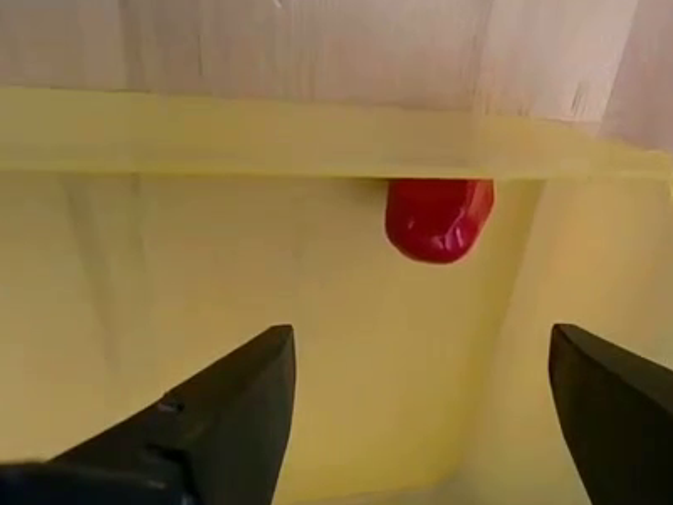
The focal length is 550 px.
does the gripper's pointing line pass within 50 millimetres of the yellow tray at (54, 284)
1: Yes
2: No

2

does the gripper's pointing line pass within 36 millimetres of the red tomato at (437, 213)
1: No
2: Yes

2

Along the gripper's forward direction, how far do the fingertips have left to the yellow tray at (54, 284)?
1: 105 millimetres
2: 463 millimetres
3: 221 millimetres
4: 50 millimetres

4

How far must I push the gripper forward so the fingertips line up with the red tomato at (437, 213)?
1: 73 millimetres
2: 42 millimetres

2

